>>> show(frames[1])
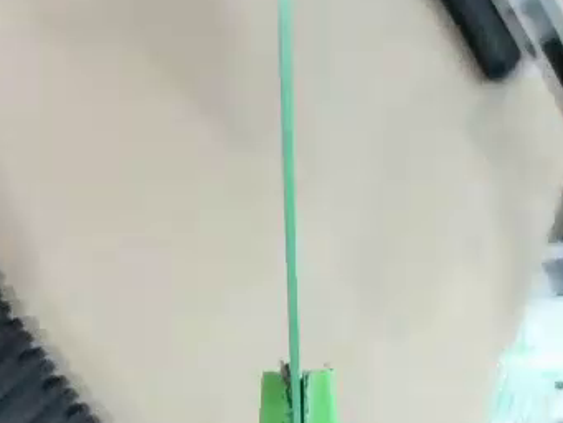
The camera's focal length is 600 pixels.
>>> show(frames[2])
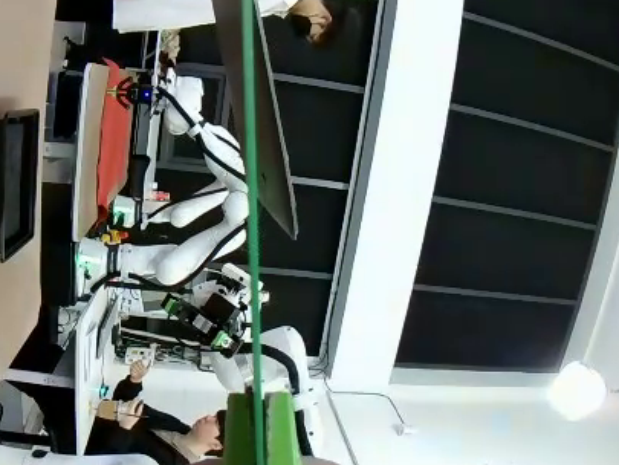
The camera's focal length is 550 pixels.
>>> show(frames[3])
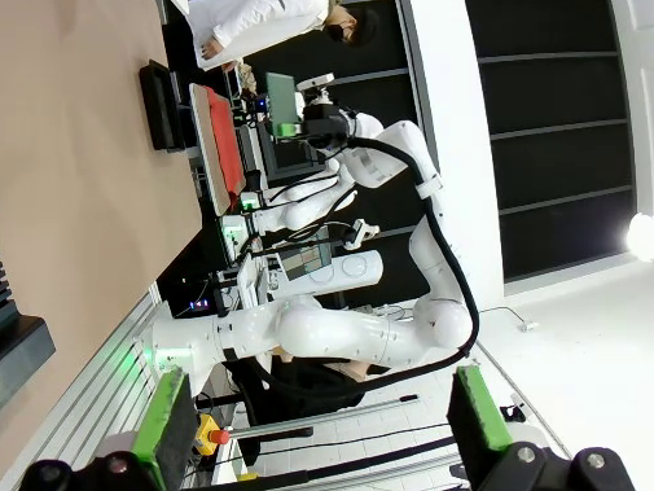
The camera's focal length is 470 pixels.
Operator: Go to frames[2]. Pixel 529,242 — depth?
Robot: 528.9 cm
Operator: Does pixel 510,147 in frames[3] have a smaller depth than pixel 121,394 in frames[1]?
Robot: no
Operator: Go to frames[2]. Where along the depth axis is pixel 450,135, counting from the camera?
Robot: 484.0 cm
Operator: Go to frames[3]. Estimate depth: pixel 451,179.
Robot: 478.2 cm
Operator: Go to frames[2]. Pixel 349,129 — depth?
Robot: 472.8 cm
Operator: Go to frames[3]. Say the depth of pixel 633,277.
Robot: 486.6 cm
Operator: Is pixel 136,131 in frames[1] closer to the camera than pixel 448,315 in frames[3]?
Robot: yes
